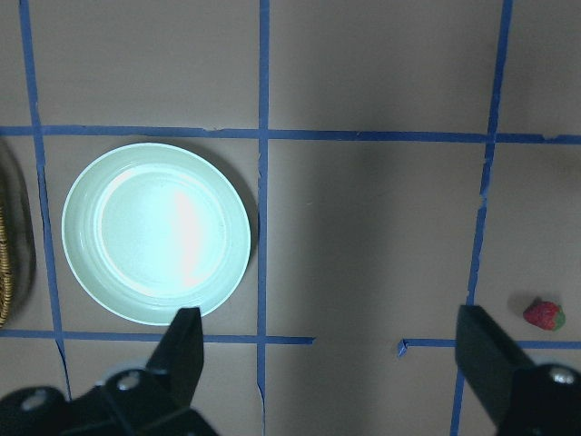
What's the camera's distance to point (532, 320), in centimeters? Approx. 47.6 centimeters
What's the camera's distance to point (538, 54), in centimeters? Approx. 42.5 centimeters
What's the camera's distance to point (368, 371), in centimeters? Approx. 50.4 centimeters
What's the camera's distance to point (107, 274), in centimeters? Approx. 47.0 centimeters
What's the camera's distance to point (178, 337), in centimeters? Approx. 12.3 centimeters
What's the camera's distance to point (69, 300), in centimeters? Approx. 48.6 centimeters
